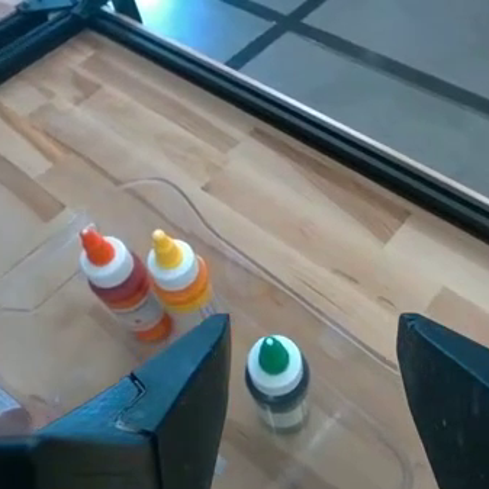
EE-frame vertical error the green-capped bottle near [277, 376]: 77 millimeters down.
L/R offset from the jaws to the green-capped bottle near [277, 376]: 12 millimeters to the left.
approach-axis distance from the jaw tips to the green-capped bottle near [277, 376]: 99 millimeters.
